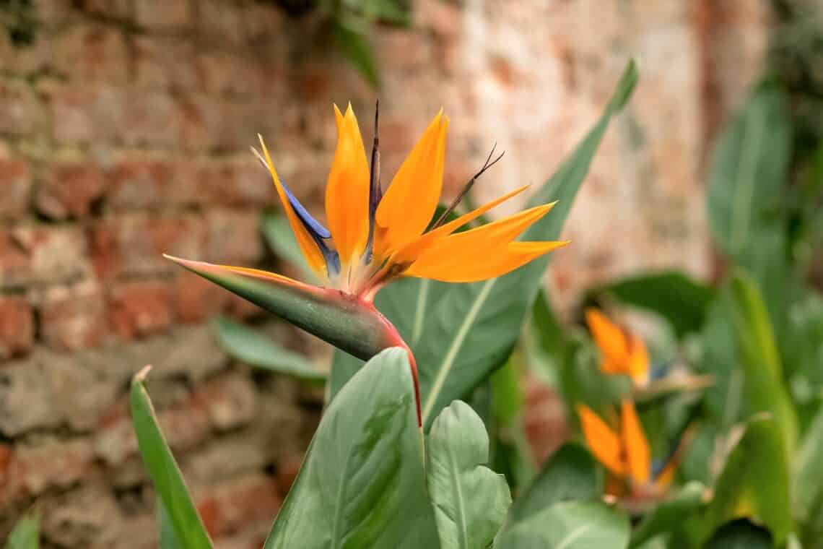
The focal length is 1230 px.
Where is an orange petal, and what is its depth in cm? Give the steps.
Position in the image: (347, 190)
Edges: (349, 105), (349, 263)
Size in pixels = 263 - 105 = 158 px
Real size ~ 9.3 cm
Depth = focal length * real size / size in pixels = 1230 * 9.3 / 158 = 72.4 cm
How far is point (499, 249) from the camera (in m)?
0.723
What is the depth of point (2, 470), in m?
1.073
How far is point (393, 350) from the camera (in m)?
0.707
